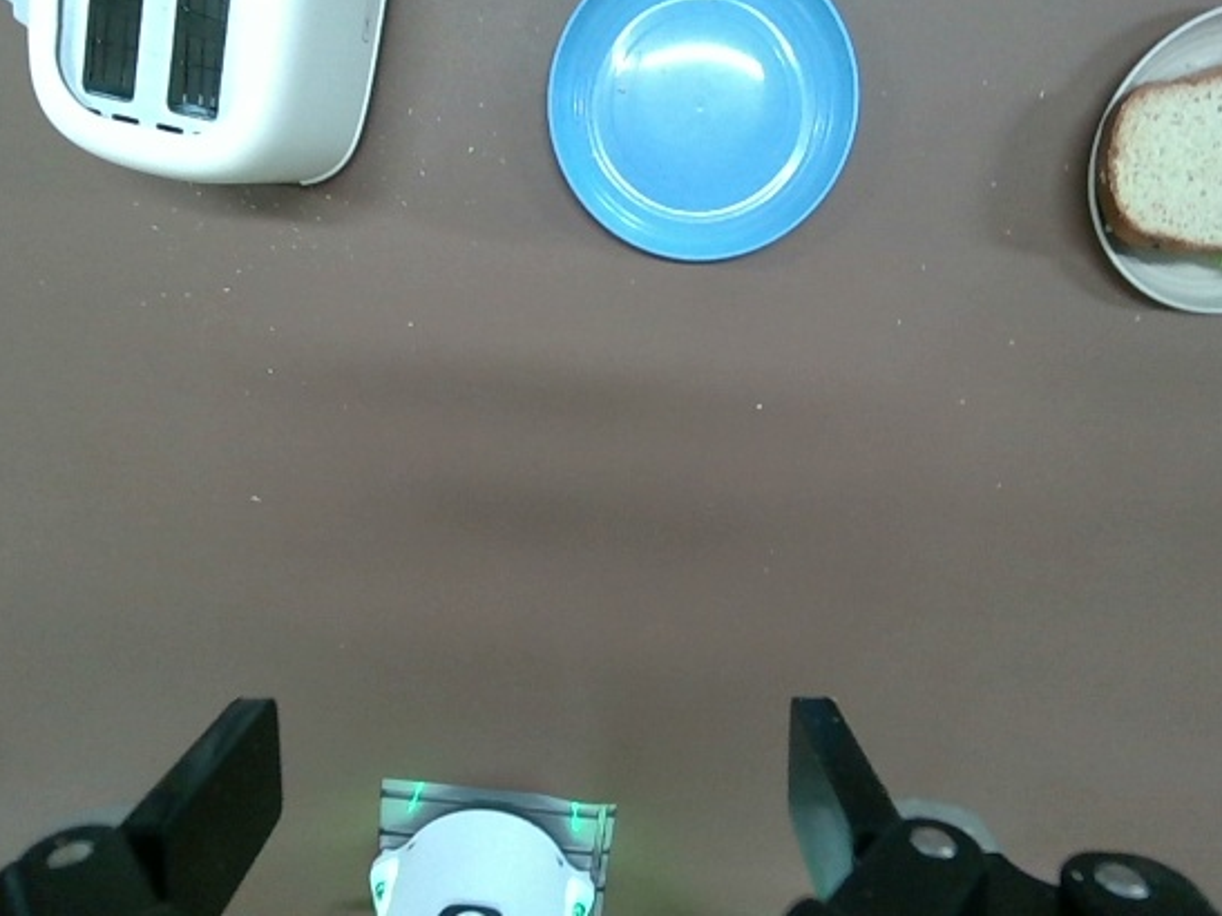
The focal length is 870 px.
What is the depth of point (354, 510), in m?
0.649
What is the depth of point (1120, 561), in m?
0.655
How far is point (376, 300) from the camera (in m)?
0.607
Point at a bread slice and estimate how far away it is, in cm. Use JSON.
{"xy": [1203, 150], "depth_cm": 55.3}
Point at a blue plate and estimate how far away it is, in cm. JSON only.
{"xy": [702, 101], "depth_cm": 56.6}
